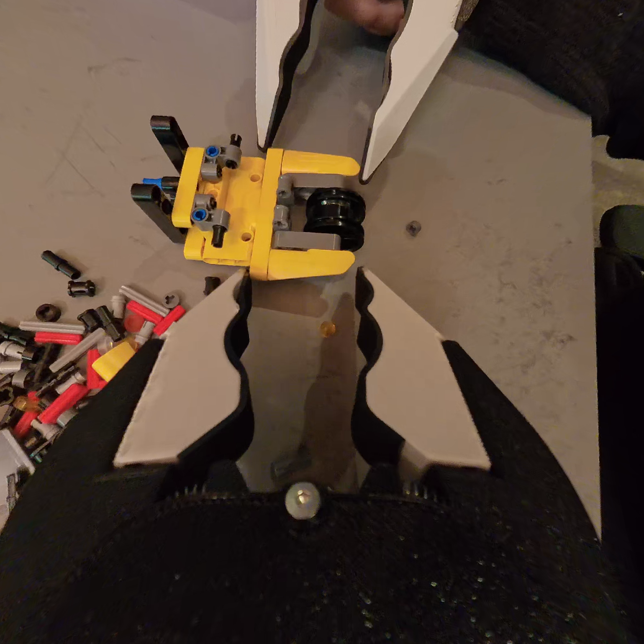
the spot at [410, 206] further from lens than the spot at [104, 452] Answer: yes
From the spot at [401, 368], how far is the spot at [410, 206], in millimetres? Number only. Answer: 136
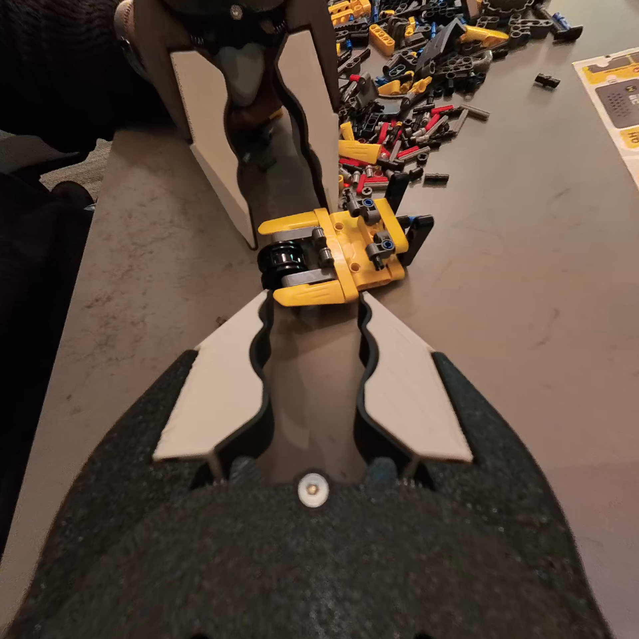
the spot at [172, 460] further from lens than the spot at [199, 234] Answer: no
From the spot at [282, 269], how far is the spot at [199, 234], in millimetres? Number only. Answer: 101
